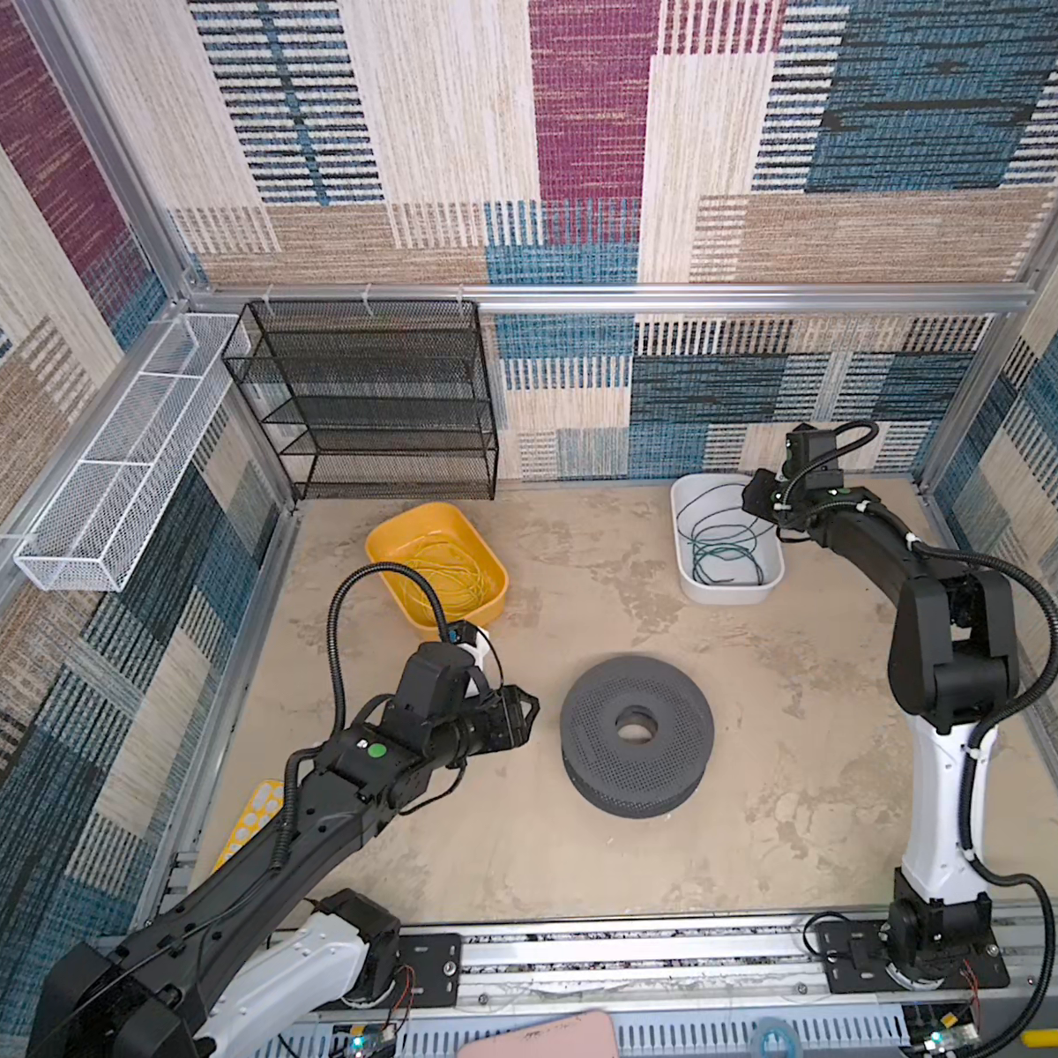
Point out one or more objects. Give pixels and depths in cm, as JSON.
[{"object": "grey perforated cable spool", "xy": [624, 778], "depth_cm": 81.3}, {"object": "pink object at bottom", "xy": [592, 1034], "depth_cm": 68.7}, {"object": "black wire mesh shelf", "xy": [357, 400], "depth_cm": 112.6}, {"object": "white wire mesh basket", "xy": [93, 531], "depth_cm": 71.7}]
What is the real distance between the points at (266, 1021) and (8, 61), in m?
0.939
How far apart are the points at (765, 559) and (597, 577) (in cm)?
28.3
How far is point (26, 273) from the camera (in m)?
0.695
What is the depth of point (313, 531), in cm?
118.3
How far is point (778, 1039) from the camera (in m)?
0.703
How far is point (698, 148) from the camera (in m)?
0.838
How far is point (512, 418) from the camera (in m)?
1.170
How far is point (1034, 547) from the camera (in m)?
1.001
